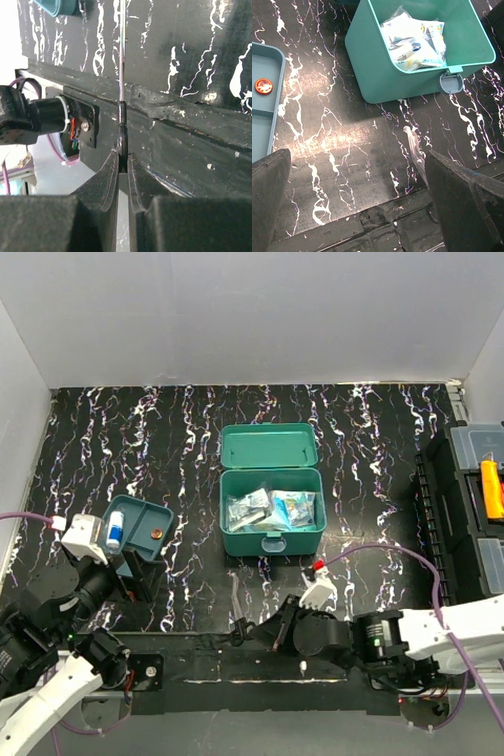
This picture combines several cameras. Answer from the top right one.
(1) What gripper opening do I need for the small orange tin at [263, 85]? A rough figure will do.
Solution: Roughly 3 cm.
